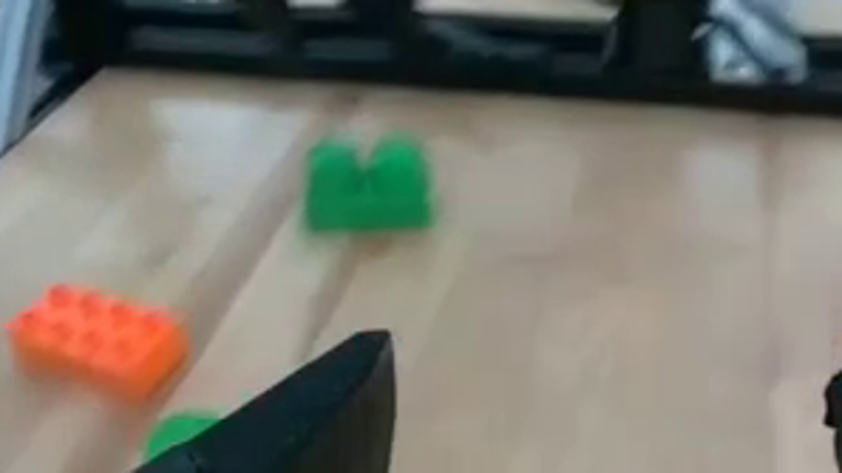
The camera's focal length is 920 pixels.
If the green block located at 364,199 were slid straight toward the orange block located at 89,335, would it move right or left across the image?
Left.
Does a band rising from the image's bottom edge touch the green block located at 364,199 before it touches the orange block located at 89,335?
No.
Which of the green block located at 364,199 or the orange block located at 89,335 does not have the other one to its right, from the camera's view?
The green block.
